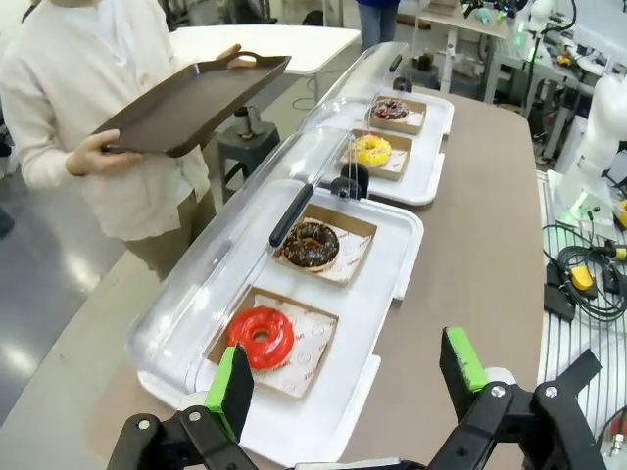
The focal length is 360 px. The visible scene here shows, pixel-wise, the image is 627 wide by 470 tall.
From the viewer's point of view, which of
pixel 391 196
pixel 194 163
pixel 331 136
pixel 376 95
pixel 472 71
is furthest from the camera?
pixel 472 71

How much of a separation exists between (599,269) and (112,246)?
203.3cm

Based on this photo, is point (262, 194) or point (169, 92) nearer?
point (262, 194)

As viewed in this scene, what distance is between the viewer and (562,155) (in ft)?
6.522

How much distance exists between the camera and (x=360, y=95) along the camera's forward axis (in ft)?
1.864

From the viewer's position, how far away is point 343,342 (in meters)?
0.475

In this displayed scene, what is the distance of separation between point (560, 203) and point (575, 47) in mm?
2197

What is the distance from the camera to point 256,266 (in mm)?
362

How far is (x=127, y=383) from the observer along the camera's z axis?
0.436m

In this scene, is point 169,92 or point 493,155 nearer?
point 169,92

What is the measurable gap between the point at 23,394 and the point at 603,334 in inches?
82.19

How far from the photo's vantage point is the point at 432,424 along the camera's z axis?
401 mm

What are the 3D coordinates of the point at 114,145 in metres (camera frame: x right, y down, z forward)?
(-0.322, -0.153, 0.498)

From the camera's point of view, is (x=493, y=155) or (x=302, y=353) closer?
(x=302, y=353)

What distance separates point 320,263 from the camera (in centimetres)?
54.0

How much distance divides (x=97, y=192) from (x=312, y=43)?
1123 mm

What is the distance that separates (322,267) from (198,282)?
22.1 centimetres

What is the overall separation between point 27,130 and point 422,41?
3.982 metres

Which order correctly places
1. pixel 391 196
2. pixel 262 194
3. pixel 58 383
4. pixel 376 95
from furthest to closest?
pixel 58 383, pixel 391 196, pixel 376 95, pixel 262 194

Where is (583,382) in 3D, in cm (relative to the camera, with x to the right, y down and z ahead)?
(54.6, 28.7, 52.7)

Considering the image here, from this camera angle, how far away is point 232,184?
1975 millimetres

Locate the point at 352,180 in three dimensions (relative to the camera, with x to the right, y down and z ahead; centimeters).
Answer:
(6.6, -10.0, 59.1)

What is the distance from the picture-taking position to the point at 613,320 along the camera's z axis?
1.945ft
